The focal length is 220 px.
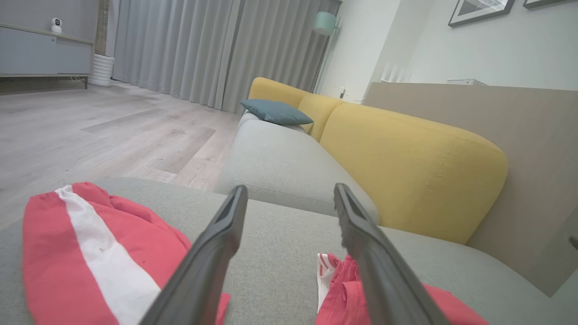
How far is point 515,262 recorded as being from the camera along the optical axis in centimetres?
64.5

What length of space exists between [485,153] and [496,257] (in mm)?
356

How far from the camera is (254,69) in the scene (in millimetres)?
3460

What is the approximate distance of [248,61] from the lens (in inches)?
134.11

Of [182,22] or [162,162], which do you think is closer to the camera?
[162,162]

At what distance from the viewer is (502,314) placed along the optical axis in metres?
0.360

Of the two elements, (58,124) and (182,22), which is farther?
(182,22)

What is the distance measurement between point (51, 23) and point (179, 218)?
3.118 m

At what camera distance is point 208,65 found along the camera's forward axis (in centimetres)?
332.8

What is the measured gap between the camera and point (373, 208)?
0.762 metres

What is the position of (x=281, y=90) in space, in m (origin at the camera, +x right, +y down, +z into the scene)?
(-0.102, -1.025, 2.773)

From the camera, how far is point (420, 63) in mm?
1681

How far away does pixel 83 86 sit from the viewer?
2.343 metres

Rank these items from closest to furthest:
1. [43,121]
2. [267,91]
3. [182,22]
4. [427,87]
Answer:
1. [427,87]
2. [43,121]
3. [267,91]
4. [182,22]

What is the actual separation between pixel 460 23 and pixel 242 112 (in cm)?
297.5

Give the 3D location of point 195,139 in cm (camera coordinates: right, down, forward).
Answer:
(-80.3, -28.4, 188.9)

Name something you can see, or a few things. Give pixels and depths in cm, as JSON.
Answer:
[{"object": "blue pillow", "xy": [275, 112], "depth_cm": 172.5}, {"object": "red garment", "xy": [334, 289], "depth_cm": 27.1}]

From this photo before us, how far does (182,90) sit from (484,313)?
12.918 ft
